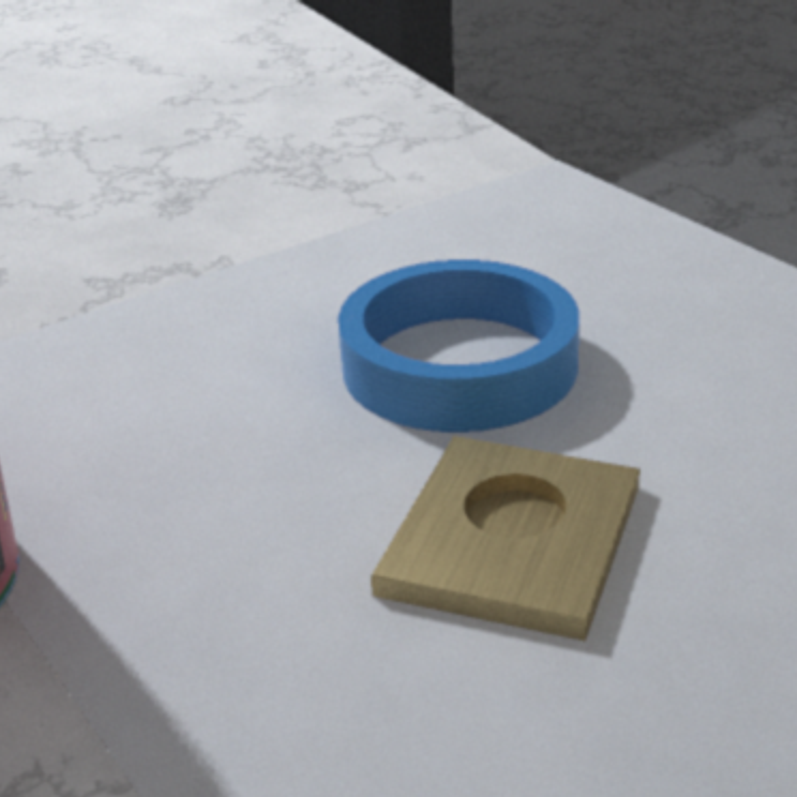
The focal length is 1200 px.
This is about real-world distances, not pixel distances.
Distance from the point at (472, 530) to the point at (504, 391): 0.072 m
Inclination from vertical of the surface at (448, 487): 90°
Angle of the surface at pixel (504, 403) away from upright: 0°
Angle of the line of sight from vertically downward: 57°
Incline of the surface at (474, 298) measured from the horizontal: 90°
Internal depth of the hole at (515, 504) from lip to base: 0.007 m
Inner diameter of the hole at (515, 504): 0.034 m
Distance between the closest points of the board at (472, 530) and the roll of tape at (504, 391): 0.014 m
